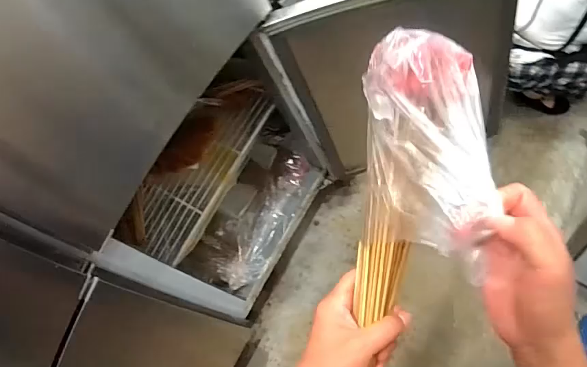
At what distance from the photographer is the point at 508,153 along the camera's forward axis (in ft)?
4.708

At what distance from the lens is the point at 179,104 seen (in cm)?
125.4

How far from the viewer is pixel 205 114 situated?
3.838ft

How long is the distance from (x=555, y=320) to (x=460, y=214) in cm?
9.6

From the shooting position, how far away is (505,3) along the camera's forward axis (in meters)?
0.816

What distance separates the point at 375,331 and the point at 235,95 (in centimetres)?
93.7

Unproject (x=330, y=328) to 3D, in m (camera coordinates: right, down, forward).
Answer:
(0.029, 0.118, 0.331)

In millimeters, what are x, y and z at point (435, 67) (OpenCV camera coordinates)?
(99, -86, 287)

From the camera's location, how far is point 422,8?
0.839 m

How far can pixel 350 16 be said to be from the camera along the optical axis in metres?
0.855

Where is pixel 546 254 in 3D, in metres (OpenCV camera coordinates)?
(0.154, 0.040, 0.224)

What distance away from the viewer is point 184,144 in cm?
115.3

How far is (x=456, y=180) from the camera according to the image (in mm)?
266

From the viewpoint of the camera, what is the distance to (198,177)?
1111 mm
